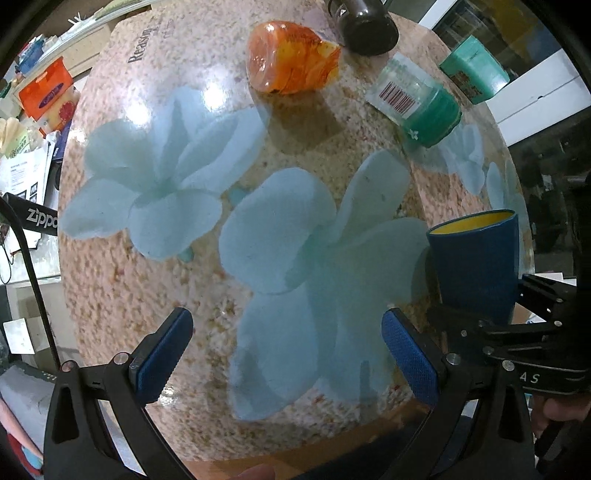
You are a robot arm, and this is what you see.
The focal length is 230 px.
Query: Locate an orange packet and estimate the distance from the camera (centimeters).
Result: x=292, y=60, 11.3 centimeters
Query: Give a pixel on the cup, and its distance along the optical axis in centimeters.
Result: x=475, y=266, 10.3 centimeters
Query: Where in the image do you see the round pink speckled table, and how far from the camera (in centimeters)?
Result: x=120, y=280, 12.8 centimeters
Query: what depth is the surface at x=219, y=208 at
Reply in plain English.
Result: Relative to the camera, the surface at x=219, y=208 sits at a depth of 14.7 centimeters.
Query: For the log: distance between the surface at x=127, y=183 and the surface at x=476, y=332? Reply in plain English.
Result: Measured in 3D, the distance from the surface at x=127, y=183 to the surface at x=476, y=332 is 25.9 centimeters.
